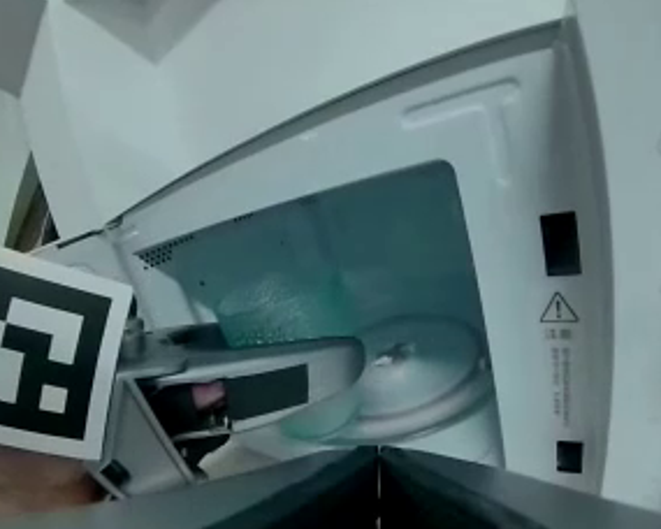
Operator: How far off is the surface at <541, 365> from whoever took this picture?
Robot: 116 mm from the camera.
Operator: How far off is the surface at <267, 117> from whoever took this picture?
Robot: 510 mm from the camera.
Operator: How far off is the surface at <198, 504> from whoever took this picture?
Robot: 69 mm from the camera.
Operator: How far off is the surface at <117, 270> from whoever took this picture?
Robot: 282 mm from the camera.
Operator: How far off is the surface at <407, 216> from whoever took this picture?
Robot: 403 mm from the camera.
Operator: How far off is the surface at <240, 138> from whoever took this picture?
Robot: 558 mm from the camera.
